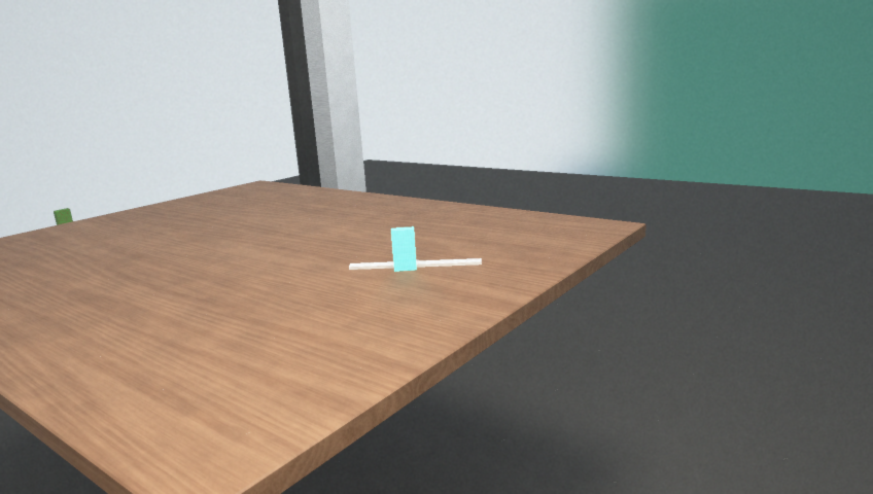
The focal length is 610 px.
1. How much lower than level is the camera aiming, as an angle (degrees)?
17
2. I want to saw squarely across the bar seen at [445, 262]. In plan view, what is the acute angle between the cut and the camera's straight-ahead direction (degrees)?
3
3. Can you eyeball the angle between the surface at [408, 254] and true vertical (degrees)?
0
